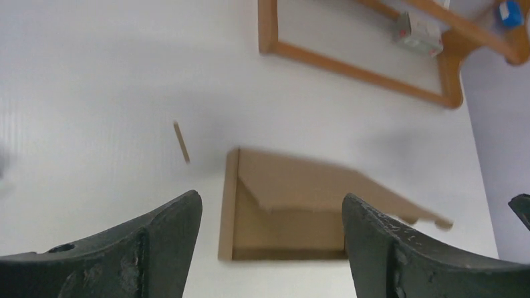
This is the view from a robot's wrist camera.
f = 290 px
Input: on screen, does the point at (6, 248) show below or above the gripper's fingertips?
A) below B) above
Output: A
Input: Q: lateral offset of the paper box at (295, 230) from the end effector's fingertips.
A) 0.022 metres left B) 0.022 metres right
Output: B
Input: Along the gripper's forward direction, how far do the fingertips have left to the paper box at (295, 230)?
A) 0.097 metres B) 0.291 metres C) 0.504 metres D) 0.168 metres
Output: A
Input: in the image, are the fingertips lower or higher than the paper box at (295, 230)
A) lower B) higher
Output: B
